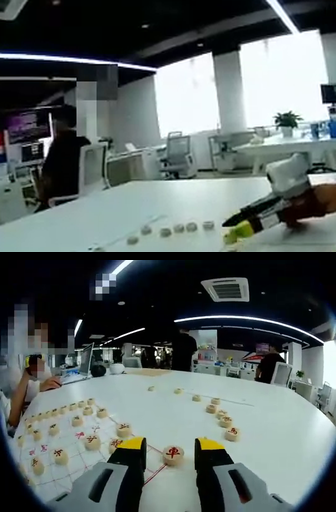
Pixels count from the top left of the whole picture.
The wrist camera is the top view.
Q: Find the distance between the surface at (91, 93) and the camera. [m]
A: 6.566 meters
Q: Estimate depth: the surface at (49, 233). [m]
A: 0.697 meters
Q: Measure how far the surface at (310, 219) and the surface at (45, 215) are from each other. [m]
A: 0.923 meters
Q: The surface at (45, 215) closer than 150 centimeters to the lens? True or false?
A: true
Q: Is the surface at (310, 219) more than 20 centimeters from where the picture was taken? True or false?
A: true
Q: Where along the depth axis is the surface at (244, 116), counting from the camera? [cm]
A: 495.1 centimeters
